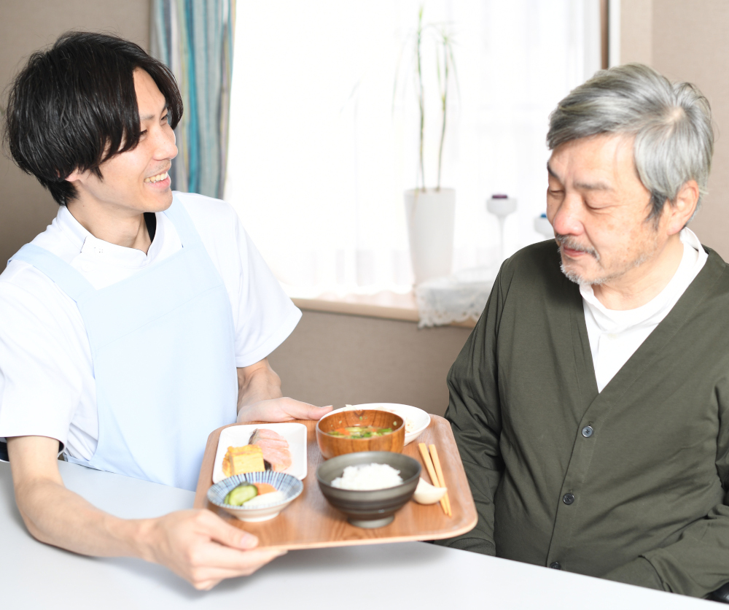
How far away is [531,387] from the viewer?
1503 mm

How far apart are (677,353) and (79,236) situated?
1.23 metres

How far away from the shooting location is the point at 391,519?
1035mm

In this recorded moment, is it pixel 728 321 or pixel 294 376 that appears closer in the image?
pixel 728 321

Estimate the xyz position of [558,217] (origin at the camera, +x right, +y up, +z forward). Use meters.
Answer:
(0.37, 0.17, 1.34)

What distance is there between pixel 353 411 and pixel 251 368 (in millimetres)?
649

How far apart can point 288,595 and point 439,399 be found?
8.22 ft

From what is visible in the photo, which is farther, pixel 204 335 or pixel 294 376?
pixel 294 376

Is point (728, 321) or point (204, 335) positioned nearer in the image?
point (728, 321)

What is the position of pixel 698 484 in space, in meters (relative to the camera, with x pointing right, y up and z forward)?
(0.64, -0.35, 1.36)

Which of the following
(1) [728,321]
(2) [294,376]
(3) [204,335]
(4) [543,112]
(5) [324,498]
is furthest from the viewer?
(2) [294,376]

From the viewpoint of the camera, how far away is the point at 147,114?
4.84 ft

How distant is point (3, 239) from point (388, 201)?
7.22ft

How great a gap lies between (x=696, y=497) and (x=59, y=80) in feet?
4.87

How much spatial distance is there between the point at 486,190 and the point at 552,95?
1.65 feet

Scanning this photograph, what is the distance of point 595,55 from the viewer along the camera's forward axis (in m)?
2.97

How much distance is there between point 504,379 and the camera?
1553 millimetres

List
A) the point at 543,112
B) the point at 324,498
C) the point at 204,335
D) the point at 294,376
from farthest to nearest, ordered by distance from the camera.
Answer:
1. the point at 294,376
2. the point at 543,112
3. the point at 204,335
4. the point at 324,498

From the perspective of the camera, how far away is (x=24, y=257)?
1.40 metres

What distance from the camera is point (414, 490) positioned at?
1006mm

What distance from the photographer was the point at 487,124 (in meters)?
3.26

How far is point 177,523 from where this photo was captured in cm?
100

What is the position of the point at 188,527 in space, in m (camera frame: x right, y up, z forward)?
(-0.24, -0.31, 0.98)
